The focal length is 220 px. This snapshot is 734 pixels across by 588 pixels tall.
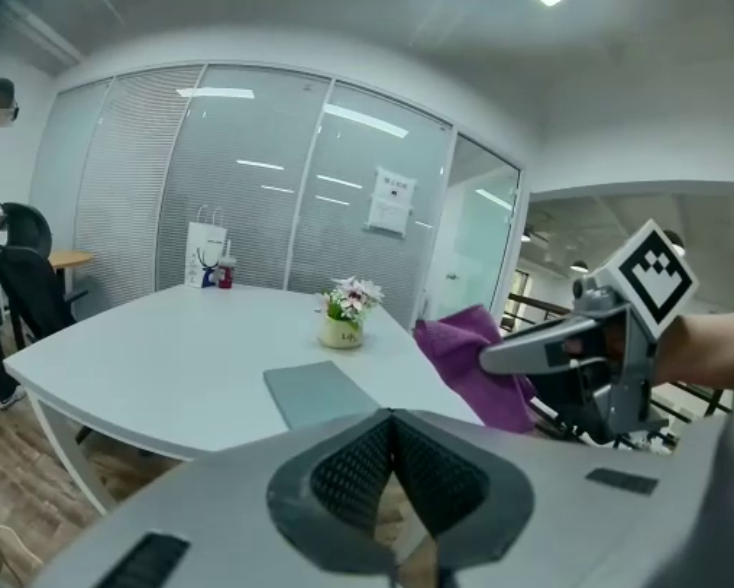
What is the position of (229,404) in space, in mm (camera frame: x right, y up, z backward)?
(-218, -170, -296)

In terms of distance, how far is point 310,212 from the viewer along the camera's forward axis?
1555 millimetres

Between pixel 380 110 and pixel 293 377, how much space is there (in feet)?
6.54

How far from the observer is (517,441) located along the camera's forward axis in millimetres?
55

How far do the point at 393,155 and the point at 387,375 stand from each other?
1.72 metres

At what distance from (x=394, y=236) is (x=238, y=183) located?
49.53 inches

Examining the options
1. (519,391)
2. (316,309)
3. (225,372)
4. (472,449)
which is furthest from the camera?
(316,309)

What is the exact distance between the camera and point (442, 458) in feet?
0.21

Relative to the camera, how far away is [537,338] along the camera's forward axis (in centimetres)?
13.9

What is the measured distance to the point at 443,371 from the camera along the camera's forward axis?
194 mm

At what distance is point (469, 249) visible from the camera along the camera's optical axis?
202.1cm

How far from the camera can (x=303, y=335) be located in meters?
0.63

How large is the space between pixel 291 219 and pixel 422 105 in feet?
4.82

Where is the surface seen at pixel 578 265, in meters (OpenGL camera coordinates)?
(3.444, 0.495, -2.642)

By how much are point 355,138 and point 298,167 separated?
1.610 ft

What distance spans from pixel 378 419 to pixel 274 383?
1.096ft

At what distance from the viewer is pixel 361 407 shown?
34.4 centimetres

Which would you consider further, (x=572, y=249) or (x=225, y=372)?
(x=572, y=249)

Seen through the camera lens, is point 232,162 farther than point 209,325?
Yes

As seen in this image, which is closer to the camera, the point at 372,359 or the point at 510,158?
the point at 372,359

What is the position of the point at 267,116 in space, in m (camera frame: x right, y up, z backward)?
(-0.781, 1.333, -1.342)

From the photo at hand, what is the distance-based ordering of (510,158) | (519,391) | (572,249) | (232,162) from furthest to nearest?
(572,249) → (510,158) → (232,162) → (519,391)

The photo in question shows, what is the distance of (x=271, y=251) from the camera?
5.086 feet
